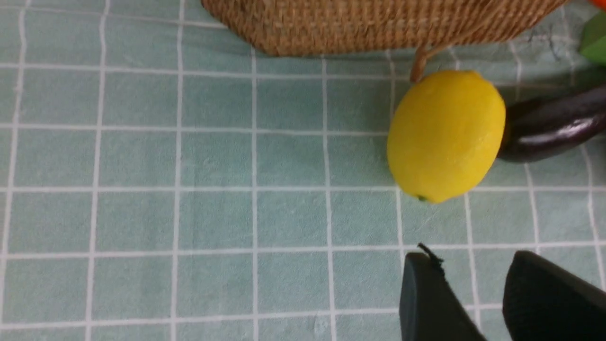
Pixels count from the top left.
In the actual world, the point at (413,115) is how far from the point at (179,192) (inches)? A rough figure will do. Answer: Straight line: 6 in.
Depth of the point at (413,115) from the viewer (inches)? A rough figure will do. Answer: About 10 in.
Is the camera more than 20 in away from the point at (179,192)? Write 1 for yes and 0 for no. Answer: 0
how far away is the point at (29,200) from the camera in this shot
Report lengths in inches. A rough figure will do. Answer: 10 in from the camera.
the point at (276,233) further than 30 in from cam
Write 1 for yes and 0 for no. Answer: 0
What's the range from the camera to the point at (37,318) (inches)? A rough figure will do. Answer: Looks like 9 in.
